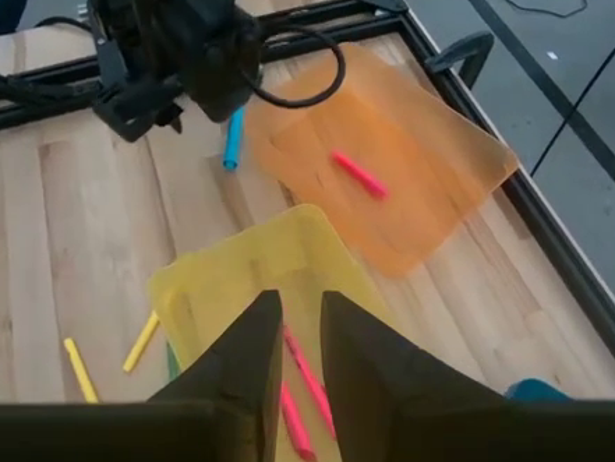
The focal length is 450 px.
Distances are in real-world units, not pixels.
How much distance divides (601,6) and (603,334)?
7.117ft

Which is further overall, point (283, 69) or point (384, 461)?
point (283, 69)

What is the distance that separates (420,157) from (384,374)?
53.6 cm

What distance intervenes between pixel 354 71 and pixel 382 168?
0.477 ft

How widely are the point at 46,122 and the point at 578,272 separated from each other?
66.1 centimetres

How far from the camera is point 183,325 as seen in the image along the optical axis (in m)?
0.458

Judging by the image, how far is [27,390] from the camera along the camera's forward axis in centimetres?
41.5

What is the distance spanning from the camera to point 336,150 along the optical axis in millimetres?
574

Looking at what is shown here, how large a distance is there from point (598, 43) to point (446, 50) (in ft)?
5.819

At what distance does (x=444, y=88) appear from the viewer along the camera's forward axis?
617 mm

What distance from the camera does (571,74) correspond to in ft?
6.167

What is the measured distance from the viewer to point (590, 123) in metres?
1.771

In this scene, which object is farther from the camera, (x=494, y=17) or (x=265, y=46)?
(x=494, y=17)

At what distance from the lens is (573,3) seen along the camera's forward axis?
2095 mm

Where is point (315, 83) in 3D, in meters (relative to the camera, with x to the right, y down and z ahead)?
(0.010, -0.192, 0.592)

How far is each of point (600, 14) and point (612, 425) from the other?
2552mm

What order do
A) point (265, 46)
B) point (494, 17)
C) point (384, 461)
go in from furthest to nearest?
point (494, 17), point (265, 46), point (384, 461)

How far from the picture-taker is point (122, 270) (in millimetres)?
480

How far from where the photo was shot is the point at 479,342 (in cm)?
47.6

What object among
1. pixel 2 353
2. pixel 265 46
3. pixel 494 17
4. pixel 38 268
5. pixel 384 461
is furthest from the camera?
pixel 494 17

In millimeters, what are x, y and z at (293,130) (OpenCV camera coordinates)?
(-19, -129, 584)

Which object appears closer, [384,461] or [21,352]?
[384,461]

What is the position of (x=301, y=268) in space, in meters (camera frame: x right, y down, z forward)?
(-0.007, 0.041, 0.497)
